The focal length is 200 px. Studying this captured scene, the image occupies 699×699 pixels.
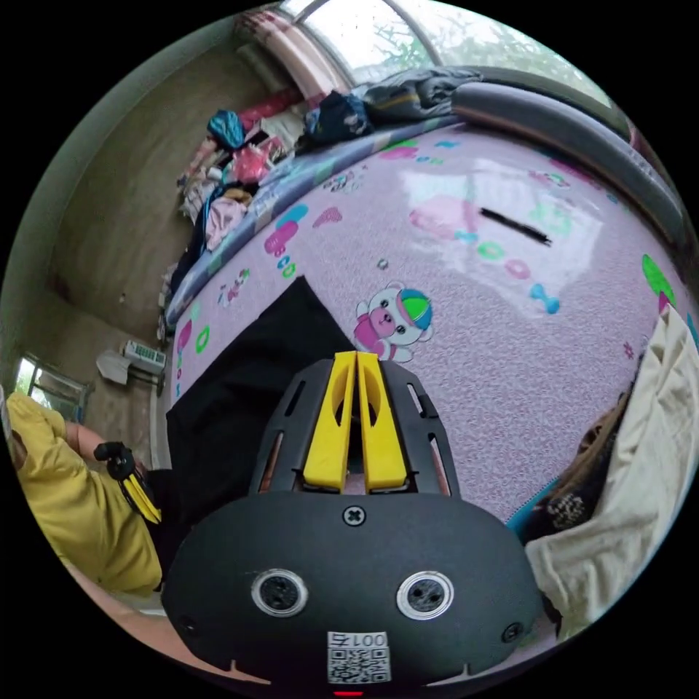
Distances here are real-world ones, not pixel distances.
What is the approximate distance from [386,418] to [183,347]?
0.82m

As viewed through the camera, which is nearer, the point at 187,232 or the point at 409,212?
the point at 409,212

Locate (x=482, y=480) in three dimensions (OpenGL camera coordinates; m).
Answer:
(0.147, -0.138, -0.176)

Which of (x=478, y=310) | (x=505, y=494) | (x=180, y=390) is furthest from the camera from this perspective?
(x=180, y=390)

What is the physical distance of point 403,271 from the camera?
0.31 meters

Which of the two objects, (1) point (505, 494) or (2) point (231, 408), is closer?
(1) point (505, 494)

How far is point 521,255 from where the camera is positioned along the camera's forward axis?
9.06 inches

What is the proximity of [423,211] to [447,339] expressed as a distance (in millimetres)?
286

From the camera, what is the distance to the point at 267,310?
415mm

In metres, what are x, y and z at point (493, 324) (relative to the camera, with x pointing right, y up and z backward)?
(0.185, 0.043, -0.227)

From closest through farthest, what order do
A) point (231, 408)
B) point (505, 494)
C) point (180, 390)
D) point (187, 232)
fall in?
point (505, 494) < point (231, 408) < point (180, 390) < point (187, 232)

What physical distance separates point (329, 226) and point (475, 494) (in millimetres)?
581

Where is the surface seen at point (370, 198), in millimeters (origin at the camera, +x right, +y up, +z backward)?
(48, 400, -427)

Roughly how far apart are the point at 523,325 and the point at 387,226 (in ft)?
1.02

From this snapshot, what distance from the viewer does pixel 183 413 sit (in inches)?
15.79

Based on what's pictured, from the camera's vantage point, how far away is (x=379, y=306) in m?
0.31

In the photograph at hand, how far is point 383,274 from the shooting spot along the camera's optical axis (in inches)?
12.85

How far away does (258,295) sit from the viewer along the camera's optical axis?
47.1cm

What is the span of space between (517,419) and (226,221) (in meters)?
1.16

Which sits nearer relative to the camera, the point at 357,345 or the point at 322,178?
the point at 357,345

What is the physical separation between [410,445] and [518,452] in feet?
0.68

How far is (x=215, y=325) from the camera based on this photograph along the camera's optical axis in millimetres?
530

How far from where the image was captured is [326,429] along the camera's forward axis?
7.4 centimetres
